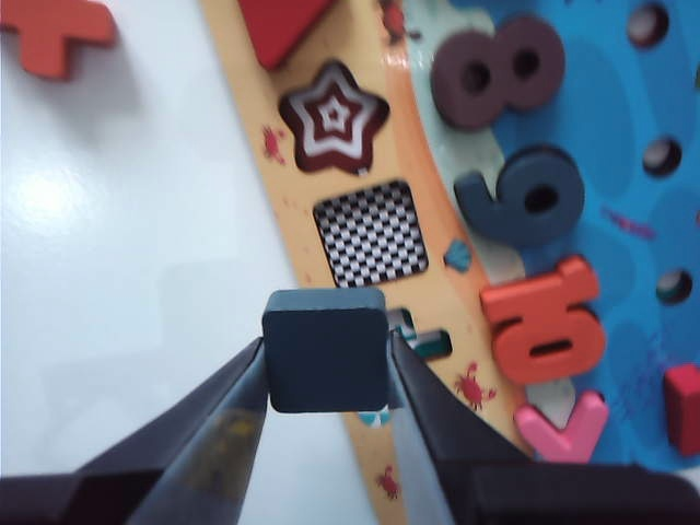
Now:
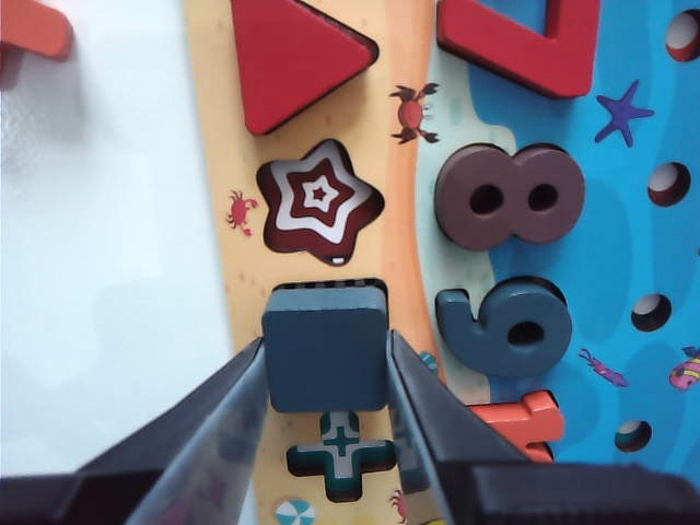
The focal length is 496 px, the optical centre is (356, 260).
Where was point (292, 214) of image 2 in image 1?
[316, 139]
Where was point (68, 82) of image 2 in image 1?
[118, 66]
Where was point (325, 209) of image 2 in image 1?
[342, 128]
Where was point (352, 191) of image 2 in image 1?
[361, 106]
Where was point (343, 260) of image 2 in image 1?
[367, 170]
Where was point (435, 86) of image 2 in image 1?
out of view
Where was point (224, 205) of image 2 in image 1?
[259, 141]
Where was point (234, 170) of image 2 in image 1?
[259, 107]
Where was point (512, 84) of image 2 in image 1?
out of view
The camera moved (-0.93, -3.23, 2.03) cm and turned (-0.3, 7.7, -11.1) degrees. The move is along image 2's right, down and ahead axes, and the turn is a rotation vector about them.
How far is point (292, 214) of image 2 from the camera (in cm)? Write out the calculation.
Match in image 1: (316, 139)
Lens distortion: small
Without the rotation = (316, 139) rotated by (0.3, -7.7, 11.1) degrees = (273, 122)
Parallax in y = 122 − 214 = -92 px
Pixels from centre = 122 − 260 = -138 px
Depth = (focal length × move down − pixels from centre × move ahead) ÷ parallax = (496 × (-3.23) − (-138) × 2.03) ÷ (-92) = (-1602.08 − (-280.14)) ÷ (-92) = -1321.94 ÷ (-92) = 14.4 cm
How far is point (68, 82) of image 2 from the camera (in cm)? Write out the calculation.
Match in image 1: (118, 66)
Lens distortion: small
Without the rotation = (118, 66) rotated by (0.3, -7.7, 11.1) degrees = (77, -3)
Parallax in y = -3 − 82 = -85 px
Pixels from centre = -3 − 260 = -263 px
Depth = (focal length × move down − pixels from centre × move ahead) ÷ parallax = (496 × (-3.23) − (-263) × 2.03) ÷ (-85) = (-1602.08 − (-533.89)) ÷ (-85) = -1068.19 ÷ (-85) = 12.6 cm
